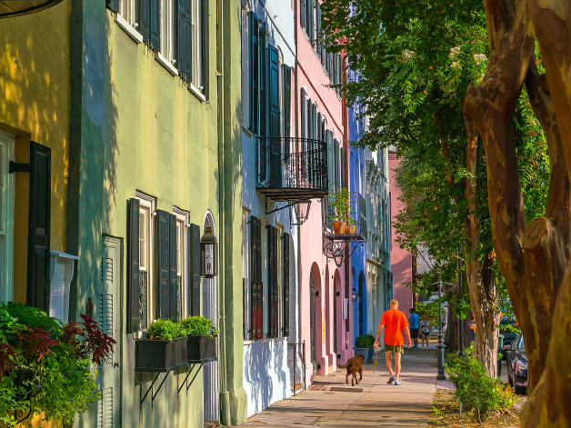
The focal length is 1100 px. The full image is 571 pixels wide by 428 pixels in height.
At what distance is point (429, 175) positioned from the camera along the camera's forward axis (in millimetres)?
19314

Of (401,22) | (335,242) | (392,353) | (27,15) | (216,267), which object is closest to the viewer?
(27,15)

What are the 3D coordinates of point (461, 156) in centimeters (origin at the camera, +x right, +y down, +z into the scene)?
(278, -91, 1743)

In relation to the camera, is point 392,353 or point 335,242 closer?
point 392,353

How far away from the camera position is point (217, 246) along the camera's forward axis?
15.8 m

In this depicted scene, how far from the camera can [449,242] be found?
18.1 meters

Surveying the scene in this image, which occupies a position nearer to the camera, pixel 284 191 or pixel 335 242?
pixel 284 191

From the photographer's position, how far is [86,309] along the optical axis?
10.2 metres

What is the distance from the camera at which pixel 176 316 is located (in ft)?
43.7

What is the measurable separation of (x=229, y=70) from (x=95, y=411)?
7.07m

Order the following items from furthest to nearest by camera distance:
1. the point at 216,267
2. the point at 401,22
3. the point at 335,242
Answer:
the point at 335,242
the point at 216,267
the point at 401,22

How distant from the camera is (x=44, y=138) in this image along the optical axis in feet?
30.4

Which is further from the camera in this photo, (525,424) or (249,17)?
(249,17)

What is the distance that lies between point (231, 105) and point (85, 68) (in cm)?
629

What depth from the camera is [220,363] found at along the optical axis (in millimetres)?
16001

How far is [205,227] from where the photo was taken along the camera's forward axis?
15248 millimetres

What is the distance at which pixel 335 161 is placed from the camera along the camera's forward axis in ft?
101

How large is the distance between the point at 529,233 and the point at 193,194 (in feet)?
29.0

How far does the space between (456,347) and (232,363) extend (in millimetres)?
28599

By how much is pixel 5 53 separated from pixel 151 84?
13.6 ft

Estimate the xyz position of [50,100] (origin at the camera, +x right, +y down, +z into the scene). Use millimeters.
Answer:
(-2037, -985, 9452)

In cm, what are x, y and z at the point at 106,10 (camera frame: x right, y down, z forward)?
(-179, -204, 1094)

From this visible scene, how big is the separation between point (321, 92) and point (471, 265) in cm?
1195
